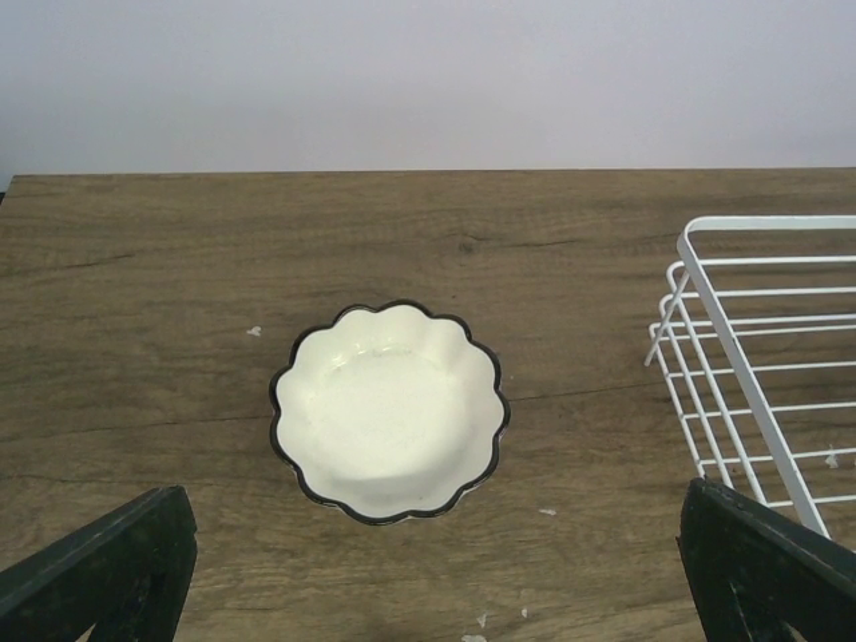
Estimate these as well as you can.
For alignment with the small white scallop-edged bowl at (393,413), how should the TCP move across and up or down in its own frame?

Left 2.7 centimetres / down 12.5 centimetres.

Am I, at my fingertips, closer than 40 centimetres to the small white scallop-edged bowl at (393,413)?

Yes.

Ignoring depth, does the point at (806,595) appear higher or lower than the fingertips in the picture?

Lower.

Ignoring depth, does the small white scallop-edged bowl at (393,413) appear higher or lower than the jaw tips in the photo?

Higher.

